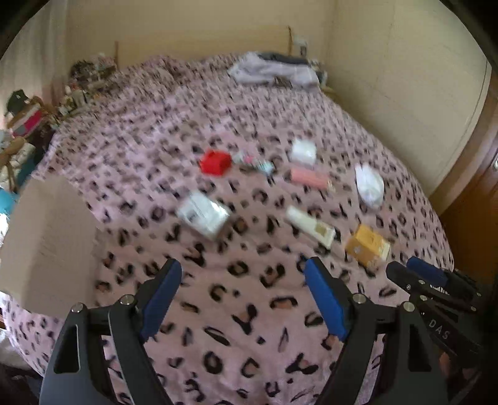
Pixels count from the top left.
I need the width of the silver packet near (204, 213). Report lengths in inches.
2.4 in

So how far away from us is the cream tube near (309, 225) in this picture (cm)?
34.4 cm

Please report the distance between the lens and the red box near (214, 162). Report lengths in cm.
38.9 cm

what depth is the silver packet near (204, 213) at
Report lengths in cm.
31.8 cm

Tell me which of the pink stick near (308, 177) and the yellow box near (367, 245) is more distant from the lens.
the pink stick

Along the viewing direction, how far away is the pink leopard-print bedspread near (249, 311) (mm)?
261 mm

